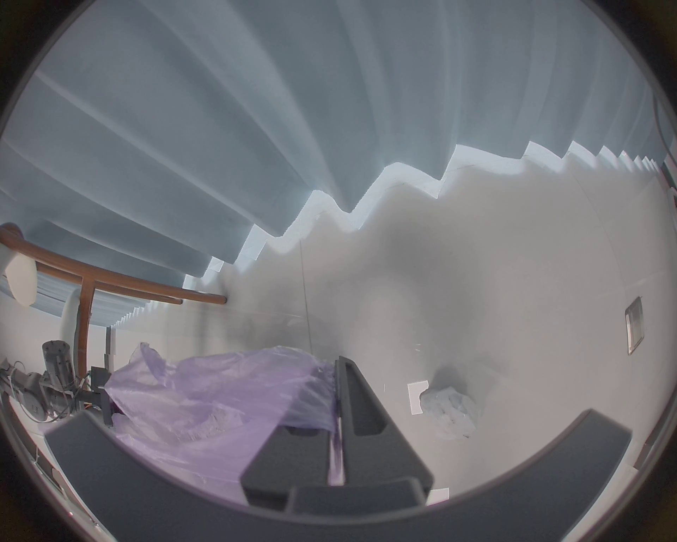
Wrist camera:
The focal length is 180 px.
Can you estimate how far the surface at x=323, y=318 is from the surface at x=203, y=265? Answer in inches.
19.7
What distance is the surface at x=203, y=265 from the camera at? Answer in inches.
22.4
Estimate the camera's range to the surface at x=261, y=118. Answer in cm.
23.3
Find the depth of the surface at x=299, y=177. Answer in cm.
39.3
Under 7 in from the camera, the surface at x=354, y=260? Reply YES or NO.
NO
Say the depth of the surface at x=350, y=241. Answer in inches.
16.4
